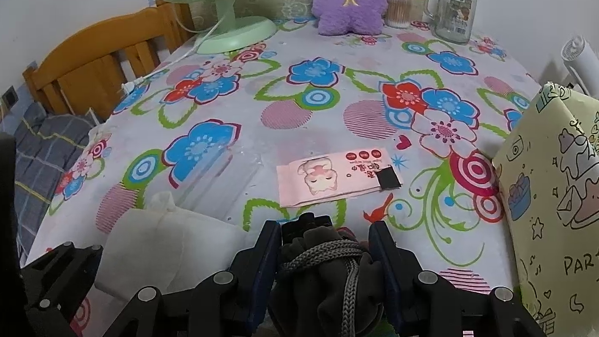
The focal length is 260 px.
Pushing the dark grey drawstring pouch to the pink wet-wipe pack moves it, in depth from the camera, farther
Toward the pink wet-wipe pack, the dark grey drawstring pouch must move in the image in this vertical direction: up.
